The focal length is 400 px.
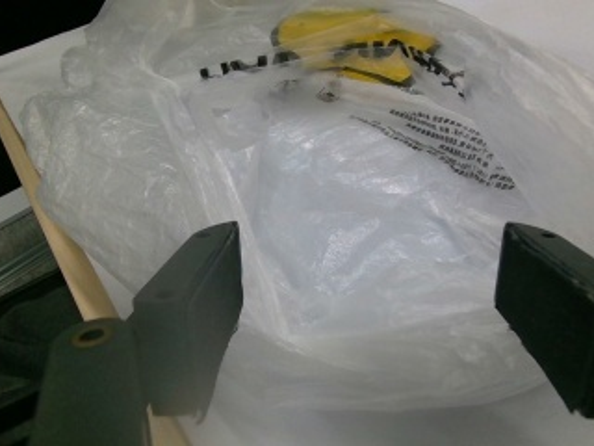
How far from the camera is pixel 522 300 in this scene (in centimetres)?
8.4

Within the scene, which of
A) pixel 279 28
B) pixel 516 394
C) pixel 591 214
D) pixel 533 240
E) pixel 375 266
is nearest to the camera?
pixel 533 240

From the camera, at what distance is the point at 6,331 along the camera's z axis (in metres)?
0.352

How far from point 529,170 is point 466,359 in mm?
71

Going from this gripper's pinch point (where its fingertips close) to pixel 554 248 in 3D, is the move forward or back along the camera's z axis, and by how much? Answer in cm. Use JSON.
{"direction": "back", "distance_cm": 3.3}

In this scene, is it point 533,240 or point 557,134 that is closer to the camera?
point 533,240

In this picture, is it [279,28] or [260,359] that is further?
[279,28]

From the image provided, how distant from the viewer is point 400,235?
0.600ft

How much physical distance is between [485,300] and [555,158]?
5.8 centimetres

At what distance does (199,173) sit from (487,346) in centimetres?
17.2

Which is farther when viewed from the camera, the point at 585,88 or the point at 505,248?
the point at 585,88

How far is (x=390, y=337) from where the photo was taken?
0.473ft

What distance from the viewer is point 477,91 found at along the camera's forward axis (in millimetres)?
167

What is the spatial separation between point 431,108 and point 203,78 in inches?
5.89

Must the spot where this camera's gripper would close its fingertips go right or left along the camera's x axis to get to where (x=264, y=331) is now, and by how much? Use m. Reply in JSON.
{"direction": "left", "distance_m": 0.031}

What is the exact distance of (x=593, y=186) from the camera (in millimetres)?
103

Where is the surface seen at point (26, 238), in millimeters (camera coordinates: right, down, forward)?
(-905, 53, 1441)

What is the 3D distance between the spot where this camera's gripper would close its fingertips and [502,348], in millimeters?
56

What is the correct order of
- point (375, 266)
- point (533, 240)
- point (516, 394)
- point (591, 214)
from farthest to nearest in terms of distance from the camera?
point (375, 266), point (516, 394), point (591, 214), point (533, 240)

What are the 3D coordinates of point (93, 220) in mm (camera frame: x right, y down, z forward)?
(-103, -1, 215)

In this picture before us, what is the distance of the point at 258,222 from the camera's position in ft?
0.683

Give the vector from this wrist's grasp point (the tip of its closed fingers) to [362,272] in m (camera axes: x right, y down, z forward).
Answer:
(0.010, 0.015, 0.062)

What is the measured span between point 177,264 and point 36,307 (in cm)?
36.1

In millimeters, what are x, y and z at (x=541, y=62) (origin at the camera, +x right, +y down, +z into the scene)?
(91, -60, 142)

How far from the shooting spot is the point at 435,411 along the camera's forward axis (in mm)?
137

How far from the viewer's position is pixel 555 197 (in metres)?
0.121
